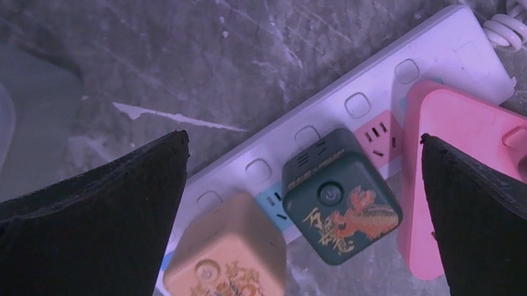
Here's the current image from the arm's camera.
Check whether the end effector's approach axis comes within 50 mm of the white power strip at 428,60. no
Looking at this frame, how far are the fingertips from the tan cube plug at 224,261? Roughly 122 mm.
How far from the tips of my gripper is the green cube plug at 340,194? That's about 88 mm.
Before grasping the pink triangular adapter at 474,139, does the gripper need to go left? no
